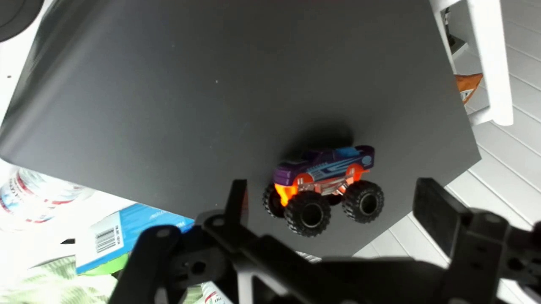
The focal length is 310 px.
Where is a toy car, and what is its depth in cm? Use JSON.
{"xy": [318, 178], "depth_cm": 19.2}
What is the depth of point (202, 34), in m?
0.138
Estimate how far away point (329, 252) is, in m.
0.339
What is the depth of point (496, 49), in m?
0.210
